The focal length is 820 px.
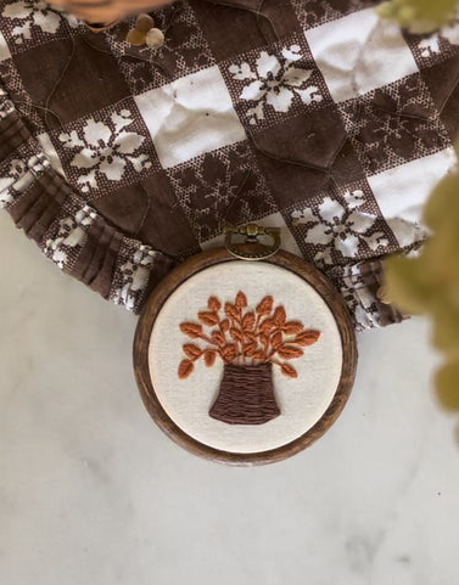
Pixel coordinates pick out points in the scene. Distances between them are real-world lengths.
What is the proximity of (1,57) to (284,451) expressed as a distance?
0.27 meters

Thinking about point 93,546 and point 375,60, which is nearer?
point 375,60

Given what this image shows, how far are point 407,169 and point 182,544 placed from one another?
267 mm

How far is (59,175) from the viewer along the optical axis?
18.1 inches

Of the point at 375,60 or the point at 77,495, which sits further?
the point at 77,495

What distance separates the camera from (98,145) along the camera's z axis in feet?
1.50

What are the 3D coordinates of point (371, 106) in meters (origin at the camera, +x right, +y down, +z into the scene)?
(0.08, -0.10, 0.44)

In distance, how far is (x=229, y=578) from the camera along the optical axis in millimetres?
514

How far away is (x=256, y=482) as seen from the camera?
0.51 metres

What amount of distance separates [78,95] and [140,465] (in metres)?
0.23

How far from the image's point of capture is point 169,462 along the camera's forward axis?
511 millimetres

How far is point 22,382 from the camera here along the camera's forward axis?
51 cm

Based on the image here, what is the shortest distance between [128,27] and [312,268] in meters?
0.17

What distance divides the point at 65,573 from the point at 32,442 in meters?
0.08

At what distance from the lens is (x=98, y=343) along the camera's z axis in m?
0.51

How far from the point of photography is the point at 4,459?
51cm

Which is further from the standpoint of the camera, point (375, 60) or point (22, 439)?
point (22, 439)

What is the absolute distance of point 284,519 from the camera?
20.1 inches

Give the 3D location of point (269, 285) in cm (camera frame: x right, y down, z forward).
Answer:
(2, 0, 45)

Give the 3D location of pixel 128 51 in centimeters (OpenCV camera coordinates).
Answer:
(-6, -13, 45)

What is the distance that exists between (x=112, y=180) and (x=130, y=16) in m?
0.09
